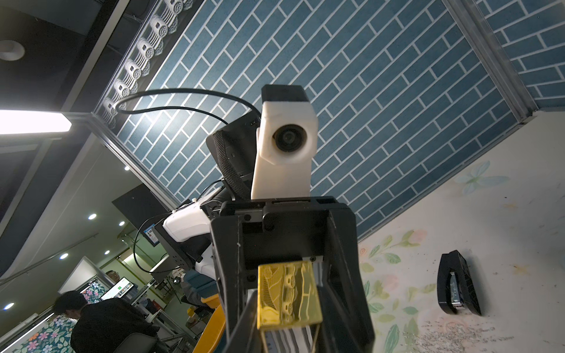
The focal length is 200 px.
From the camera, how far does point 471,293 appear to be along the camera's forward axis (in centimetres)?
32.1

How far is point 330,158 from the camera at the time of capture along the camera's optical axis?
2.149 feet

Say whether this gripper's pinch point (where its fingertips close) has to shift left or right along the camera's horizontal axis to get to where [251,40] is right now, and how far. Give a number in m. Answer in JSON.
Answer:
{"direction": "left", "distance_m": 0.100}

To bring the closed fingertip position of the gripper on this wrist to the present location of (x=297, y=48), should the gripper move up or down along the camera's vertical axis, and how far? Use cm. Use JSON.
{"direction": "up", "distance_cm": 41.6}

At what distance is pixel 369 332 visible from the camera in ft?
0.33

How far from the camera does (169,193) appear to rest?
76.2cm

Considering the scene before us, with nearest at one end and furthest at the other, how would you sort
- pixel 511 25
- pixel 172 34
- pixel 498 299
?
pixel 498 299
pixel 511 25
pixel 172 34

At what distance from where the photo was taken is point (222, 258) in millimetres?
107

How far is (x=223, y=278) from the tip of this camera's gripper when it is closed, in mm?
34

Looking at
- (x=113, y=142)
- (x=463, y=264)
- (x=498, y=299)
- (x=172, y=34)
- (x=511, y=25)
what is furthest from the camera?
(x=113, y=142)

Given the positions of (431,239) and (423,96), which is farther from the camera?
(423,96)

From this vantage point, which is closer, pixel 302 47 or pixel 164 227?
pixel 164 227

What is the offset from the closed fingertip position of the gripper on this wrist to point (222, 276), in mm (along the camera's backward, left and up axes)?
(-11, 34, 4)

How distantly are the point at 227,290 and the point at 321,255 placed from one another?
0.07 m

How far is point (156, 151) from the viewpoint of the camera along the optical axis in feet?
2.36

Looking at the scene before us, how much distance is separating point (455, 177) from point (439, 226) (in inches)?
6.79

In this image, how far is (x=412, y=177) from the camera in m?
0.64

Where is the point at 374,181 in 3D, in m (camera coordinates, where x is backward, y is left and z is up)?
(-0.659, -0.295, 0.002)

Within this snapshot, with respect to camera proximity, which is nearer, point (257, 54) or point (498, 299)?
point (498, 299)

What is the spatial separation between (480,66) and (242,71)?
0.67 m

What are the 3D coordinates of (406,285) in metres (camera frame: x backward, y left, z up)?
(-0.422, -0.257, -0.204)

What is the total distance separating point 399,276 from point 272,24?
2.291 ft

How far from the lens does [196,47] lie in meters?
0.60

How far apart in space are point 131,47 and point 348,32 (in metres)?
0.66

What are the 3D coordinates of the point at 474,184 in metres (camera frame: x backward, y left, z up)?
(-0.489, -0.466, -0.003)

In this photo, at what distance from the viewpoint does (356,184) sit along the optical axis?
668 mm

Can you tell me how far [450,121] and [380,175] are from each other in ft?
0.79
